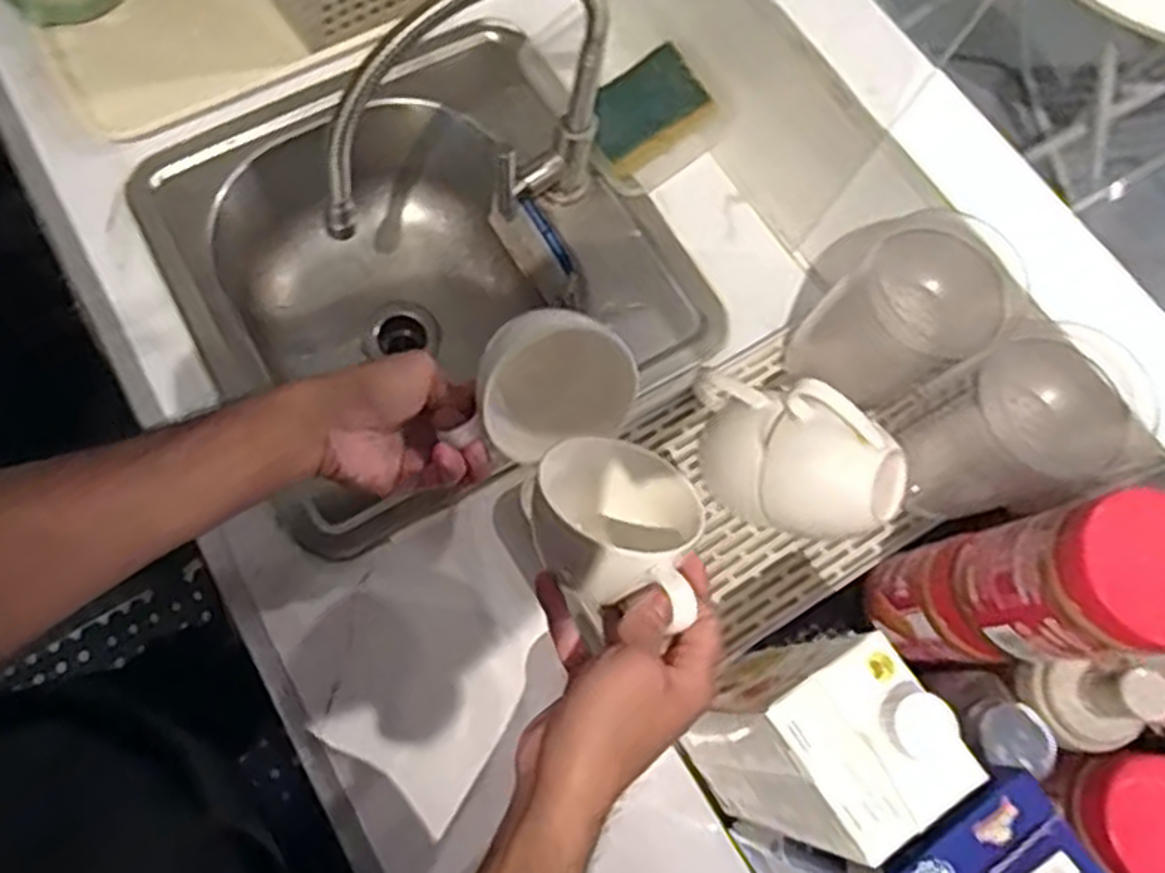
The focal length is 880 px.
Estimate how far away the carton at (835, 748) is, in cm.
49.0
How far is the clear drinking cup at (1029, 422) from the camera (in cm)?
57.1
